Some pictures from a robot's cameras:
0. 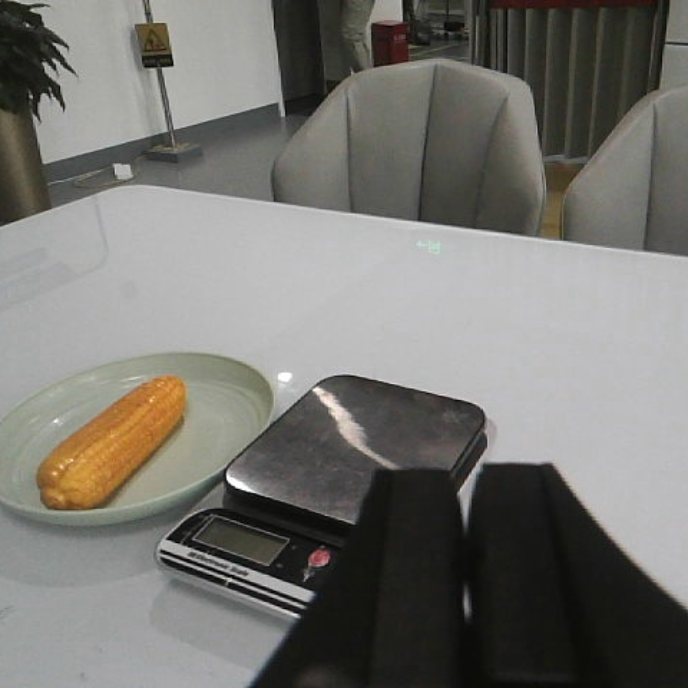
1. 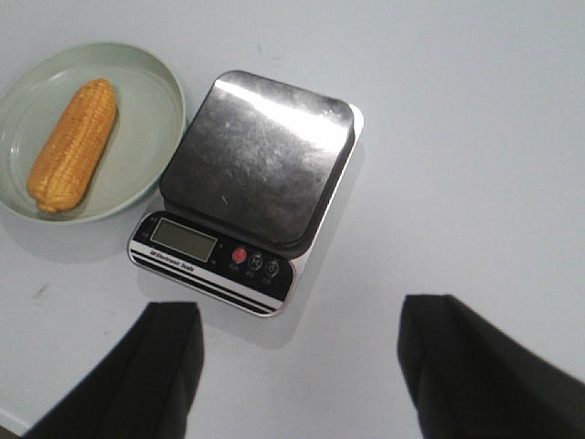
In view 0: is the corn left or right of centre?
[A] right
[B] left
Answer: B
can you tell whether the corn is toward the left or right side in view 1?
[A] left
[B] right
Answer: A
